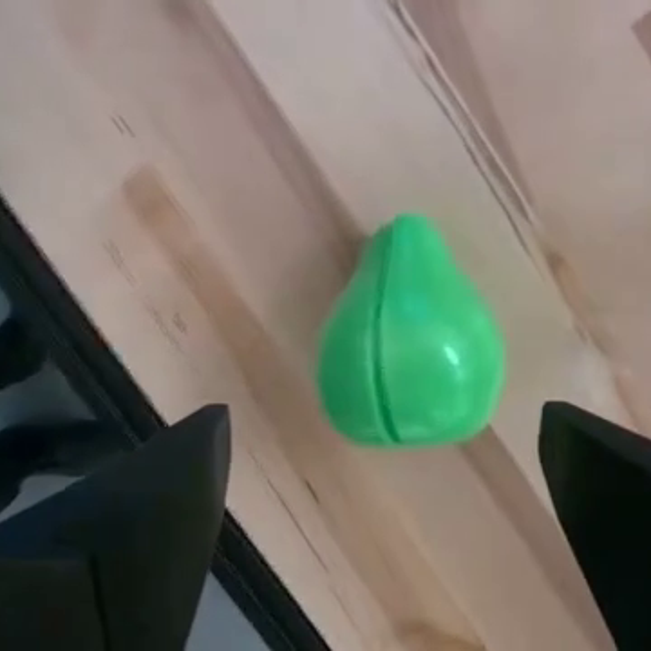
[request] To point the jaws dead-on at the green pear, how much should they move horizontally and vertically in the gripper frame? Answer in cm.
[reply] right: 0.6 / up: 0.7
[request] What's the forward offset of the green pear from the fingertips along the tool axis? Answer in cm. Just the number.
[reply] 2.6
